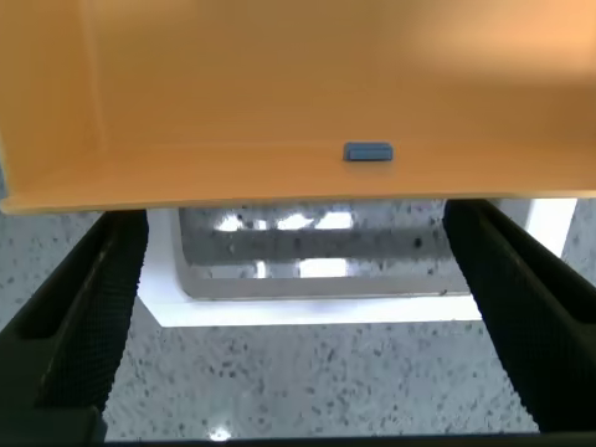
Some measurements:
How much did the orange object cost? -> Can't tell from the photo.
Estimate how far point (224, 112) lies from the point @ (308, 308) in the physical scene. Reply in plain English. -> The estimated distance from point (224, 112) to the point @ (308, 308) is 8.4cm.
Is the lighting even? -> No, there are bright reflections and glare in places, with dark areas on the gripper.
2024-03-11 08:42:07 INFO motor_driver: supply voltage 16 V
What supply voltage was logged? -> 16 V
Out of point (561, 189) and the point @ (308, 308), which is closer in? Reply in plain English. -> Between point (561, 189) and the point @ (308, 308), the lens is nearest to point (561, 189).
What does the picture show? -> A large orange object with a small blue-grey piece on it is seen between two black gripper fingers, above a white-framed shiny panel and a speckled grey surface.
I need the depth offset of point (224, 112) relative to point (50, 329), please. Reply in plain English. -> From the viewpoint, point (224, 112) is farther than point (50, 329) by approximately 7.2cm.
